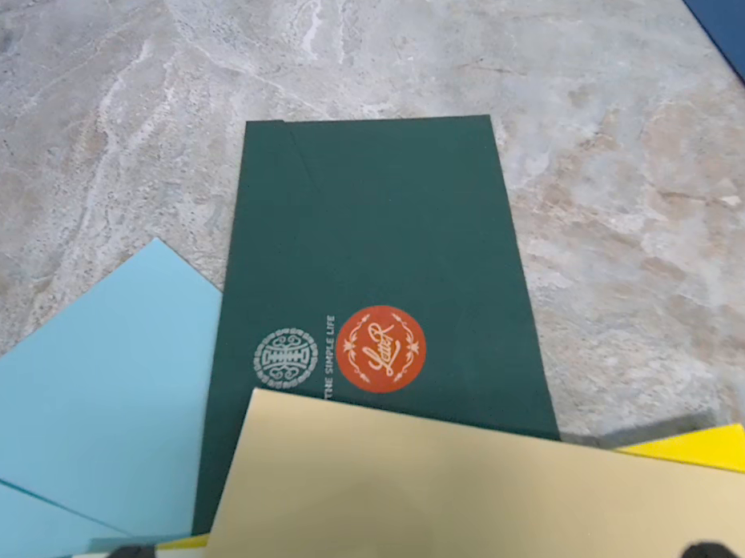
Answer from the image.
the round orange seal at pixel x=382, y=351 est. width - 0.031 m
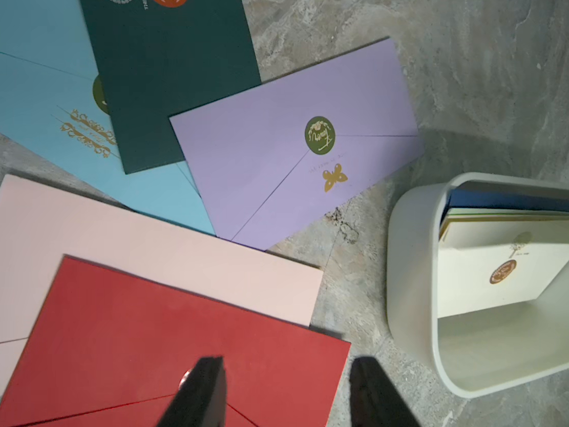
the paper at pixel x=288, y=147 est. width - 0.109 m
